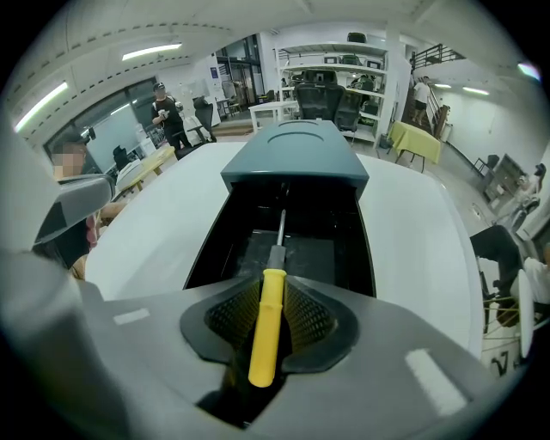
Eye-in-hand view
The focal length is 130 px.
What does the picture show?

A fisheye view from a gripper shows a screwdriver between its jaws, over an open dark container on a white table, with people and furniture in the room behind.

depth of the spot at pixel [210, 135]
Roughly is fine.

1.7 m.

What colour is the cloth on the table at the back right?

The cloth is yellow-green.

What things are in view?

Gripper jaws, a screwdriver, a dark container with a blue-grey top, tables, shelves, chairs, people, ceiling lights.

